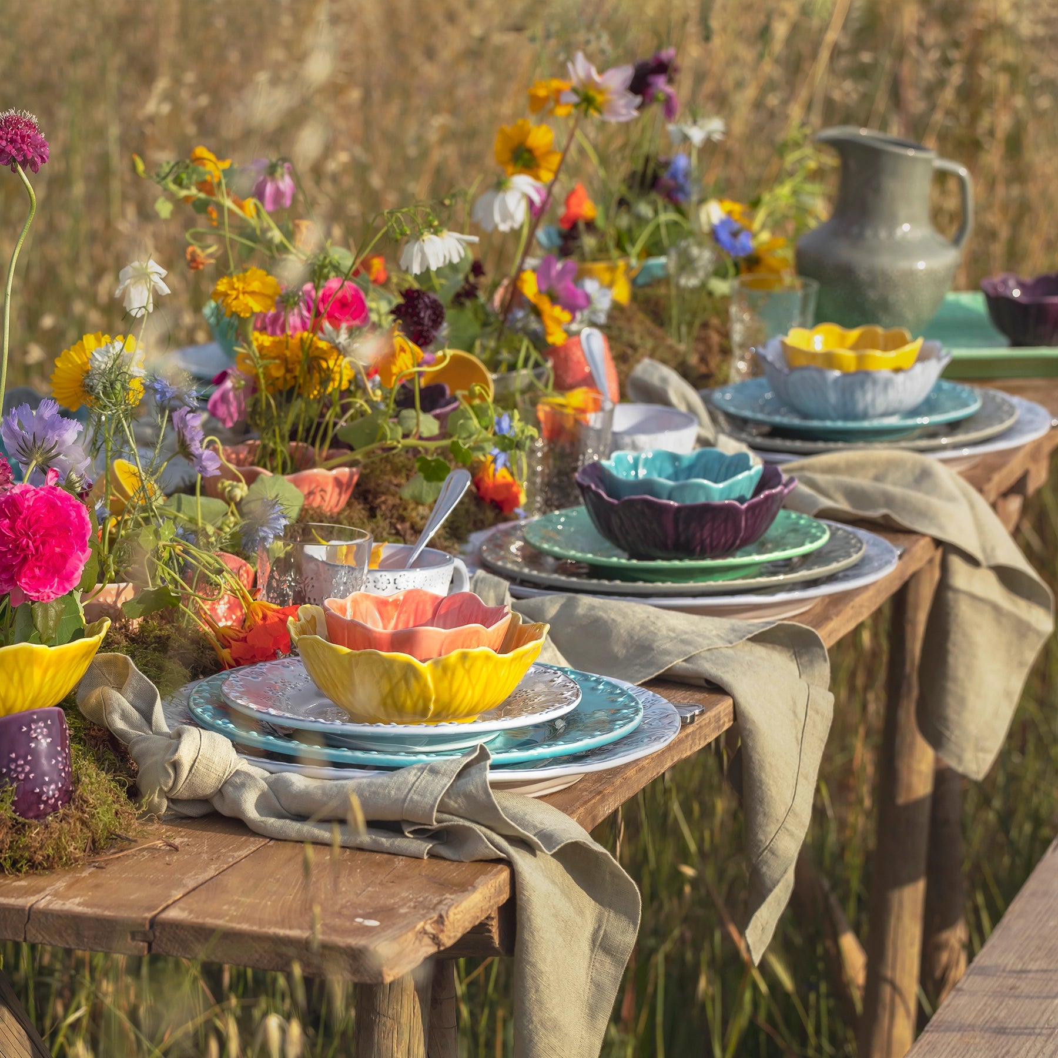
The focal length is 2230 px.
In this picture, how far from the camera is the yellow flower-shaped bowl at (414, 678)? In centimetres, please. approximately 130.1 centimetres
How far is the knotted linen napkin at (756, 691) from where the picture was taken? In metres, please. approximately 1.514 metres
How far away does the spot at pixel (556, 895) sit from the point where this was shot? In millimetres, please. approximately 1270 millimetres
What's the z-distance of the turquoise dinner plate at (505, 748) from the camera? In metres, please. approximately 1.343 metres
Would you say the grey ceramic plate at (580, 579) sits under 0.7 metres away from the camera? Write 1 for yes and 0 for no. 0
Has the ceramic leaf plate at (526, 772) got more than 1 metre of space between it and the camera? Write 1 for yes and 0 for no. 1
